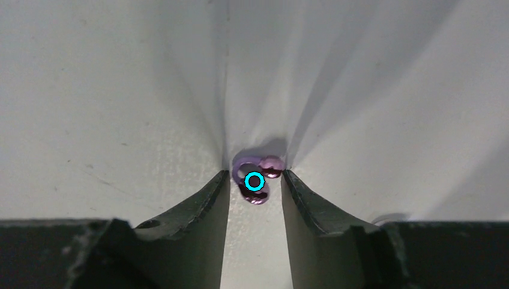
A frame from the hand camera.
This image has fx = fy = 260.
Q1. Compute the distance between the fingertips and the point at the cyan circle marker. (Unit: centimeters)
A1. 0.4 cm

